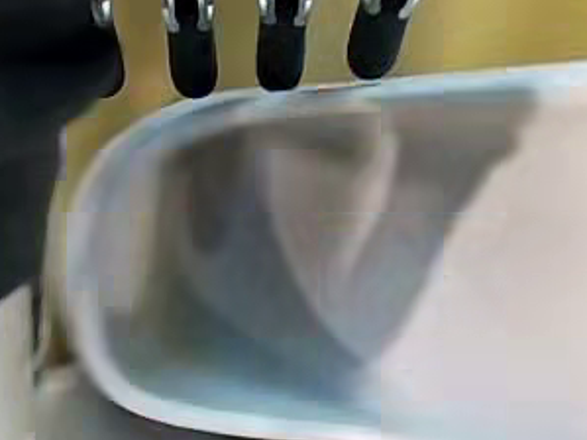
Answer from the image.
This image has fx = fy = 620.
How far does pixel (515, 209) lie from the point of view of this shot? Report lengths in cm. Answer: approximately 14.7 centimeters
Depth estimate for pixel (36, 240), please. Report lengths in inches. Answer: approximately 2.4 inches
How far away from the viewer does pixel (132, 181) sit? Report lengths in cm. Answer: approximately 12.8 centimeters
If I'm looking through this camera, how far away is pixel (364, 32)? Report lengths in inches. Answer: approximately 6.1 inches
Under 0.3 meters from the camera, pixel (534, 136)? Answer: yep
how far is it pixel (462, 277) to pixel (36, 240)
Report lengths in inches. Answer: approximately 4.3 inches
